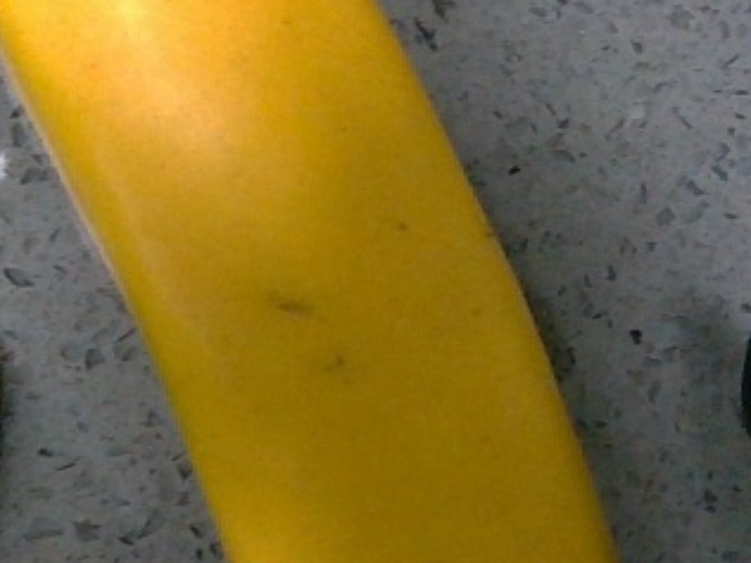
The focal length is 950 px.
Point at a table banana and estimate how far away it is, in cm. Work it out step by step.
Position in the image: (222, 91)
Edges: (86, 220), (417, 82)
Size in the image = √((417 - 86)² + (220 - 82)²) = 359 px
Actual size ≈ 3.3 cm
Depth = focal length · actual size / size in the image = 950 · 3.3 / 359 = 8.7 cm
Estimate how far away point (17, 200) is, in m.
0.104
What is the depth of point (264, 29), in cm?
8.2
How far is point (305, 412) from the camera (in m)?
0.081
